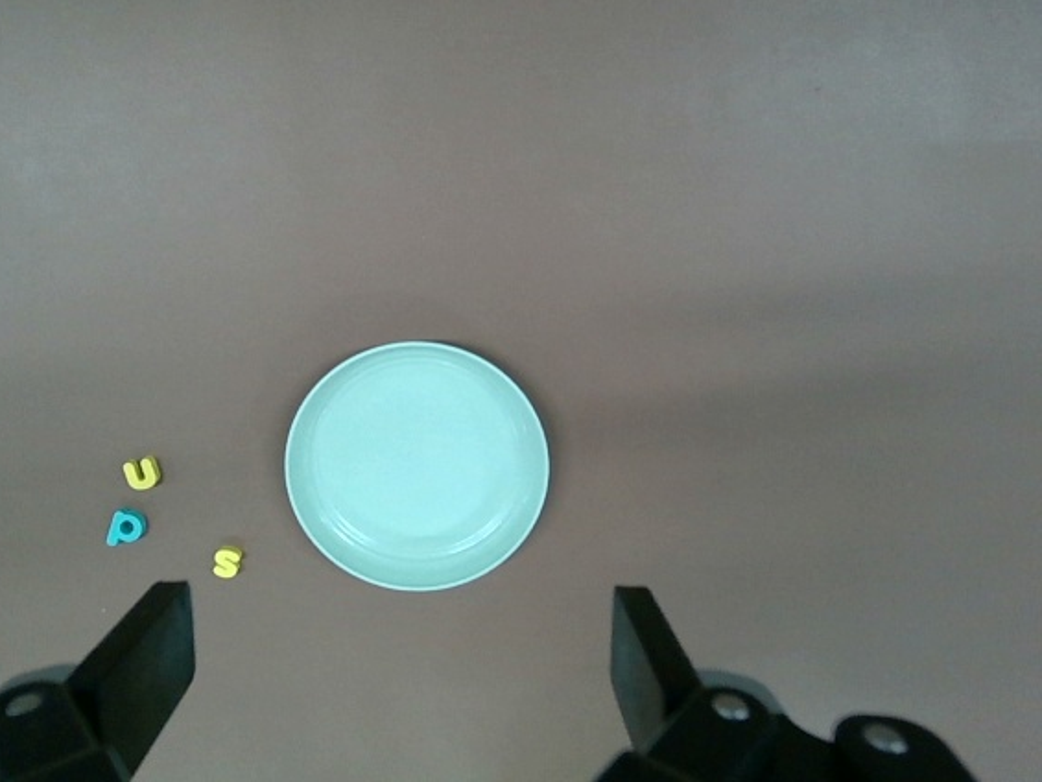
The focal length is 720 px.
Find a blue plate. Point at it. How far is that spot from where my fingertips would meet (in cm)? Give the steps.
Where the fingertips would meet: pixel (409, 602), depth ≈ 16.4 cm
Blue plate: pixel (417, 460), depth ≈ 55.5 cm
Forward = object depth - fingertip depth = 55.5 - 16.4 = 39.1 cm
Right of the fingertips ≈ -1.9 cm
Down from the fingertips ≈ 3.2 cm
Straight-line distance = √(forward² + right² + down²) = √(39.1² + (-1.9)² + 3.2²) = 39.3 cm
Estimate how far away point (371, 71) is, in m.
0.501
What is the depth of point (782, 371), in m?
0.543
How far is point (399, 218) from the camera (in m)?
0.521
